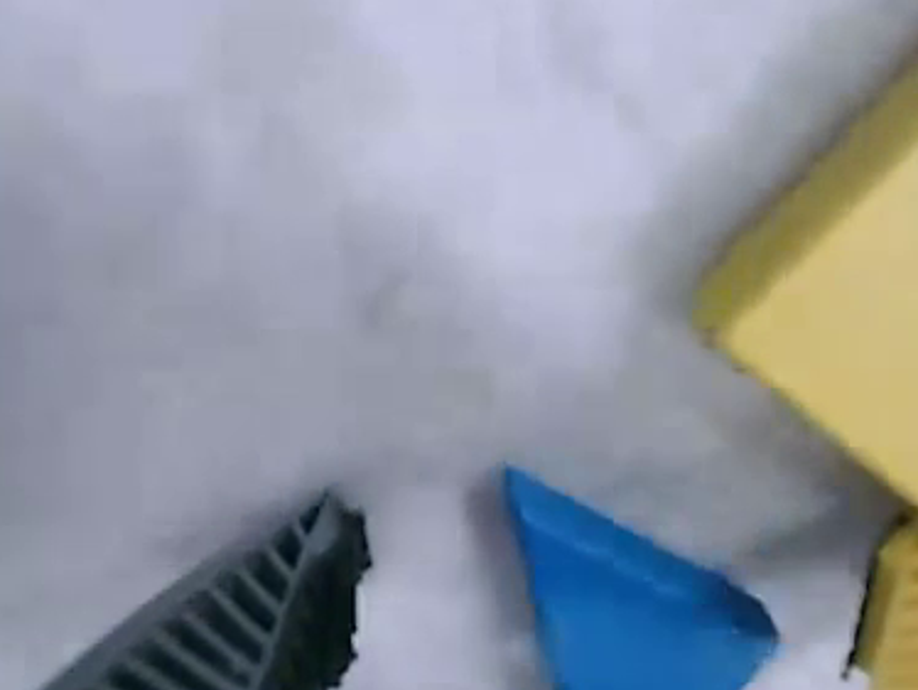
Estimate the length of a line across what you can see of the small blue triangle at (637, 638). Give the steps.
Physical size ≈ 2.4 cm
Opposite edges: (545, 661), (764, 608)
Apparent size = √((764 − 545)² + (661 − 608)²) = 225 px
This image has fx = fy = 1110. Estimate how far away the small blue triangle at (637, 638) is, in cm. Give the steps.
Depth = focal length × physical size ÷ apparent size = 1110 × 2.4 ÷ 225 = 11.8 cm
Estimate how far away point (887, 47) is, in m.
0.096
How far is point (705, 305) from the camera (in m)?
0.101
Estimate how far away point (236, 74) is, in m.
0.097
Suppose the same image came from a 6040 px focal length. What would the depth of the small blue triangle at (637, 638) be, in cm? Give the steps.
Depth = focal length × physical size ÷ apparent size = 6040 × 2.4 ÷ 225 = 64.4 cm
